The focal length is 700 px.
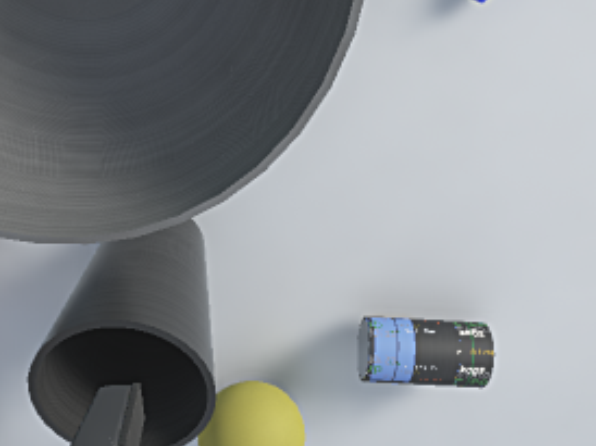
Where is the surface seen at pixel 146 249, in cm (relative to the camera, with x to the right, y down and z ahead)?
(-6.1, 1.1, 28.0)

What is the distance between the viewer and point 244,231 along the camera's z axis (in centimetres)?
33.4

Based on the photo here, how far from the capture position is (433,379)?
0.343 metres

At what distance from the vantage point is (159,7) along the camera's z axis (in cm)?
27.5

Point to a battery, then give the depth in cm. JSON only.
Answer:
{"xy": [425, 351], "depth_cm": 33.8}

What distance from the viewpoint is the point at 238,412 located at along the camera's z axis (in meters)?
0.341

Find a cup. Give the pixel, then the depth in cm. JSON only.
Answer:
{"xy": [142, 299], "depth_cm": 24.4}

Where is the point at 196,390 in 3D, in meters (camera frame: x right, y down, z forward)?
(-0.040, 0.066, 0.270)

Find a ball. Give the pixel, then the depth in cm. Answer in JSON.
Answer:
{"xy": [253, 436], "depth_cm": 33.5}

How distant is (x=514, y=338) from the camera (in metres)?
0.375

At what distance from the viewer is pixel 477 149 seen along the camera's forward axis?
0.319m

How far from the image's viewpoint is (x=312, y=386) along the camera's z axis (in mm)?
385

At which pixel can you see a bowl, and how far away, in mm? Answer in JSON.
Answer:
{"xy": [40, 20], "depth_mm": 275}

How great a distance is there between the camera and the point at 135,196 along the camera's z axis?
0.839 feet
